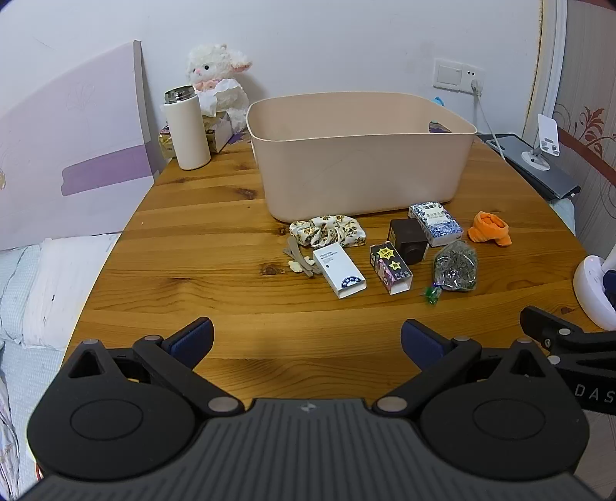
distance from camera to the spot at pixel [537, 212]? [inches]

14.8 in

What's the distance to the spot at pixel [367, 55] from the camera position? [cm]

60.9 cm

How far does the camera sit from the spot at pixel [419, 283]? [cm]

28.8 cm

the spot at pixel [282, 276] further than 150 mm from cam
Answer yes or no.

Yes

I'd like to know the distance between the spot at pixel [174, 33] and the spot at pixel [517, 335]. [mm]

895 mm

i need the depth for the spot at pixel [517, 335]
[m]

0.228 m

